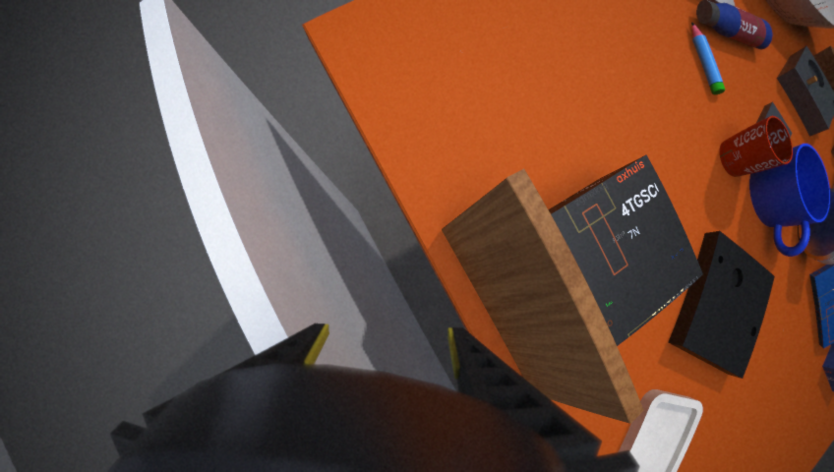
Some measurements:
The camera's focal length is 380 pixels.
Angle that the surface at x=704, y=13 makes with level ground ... 90°
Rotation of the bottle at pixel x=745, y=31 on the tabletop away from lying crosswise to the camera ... 2°
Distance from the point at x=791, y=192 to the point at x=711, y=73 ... 15 centimeters
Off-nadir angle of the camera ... 5°
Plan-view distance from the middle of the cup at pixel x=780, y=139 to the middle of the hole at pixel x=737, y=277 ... 13 centimeters
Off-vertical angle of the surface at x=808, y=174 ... 1°
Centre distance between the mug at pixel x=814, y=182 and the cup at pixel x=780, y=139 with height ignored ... 7 centimeters
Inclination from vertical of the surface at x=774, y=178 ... 2°
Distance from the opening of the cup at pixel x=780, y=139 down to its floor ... 7 centimeters
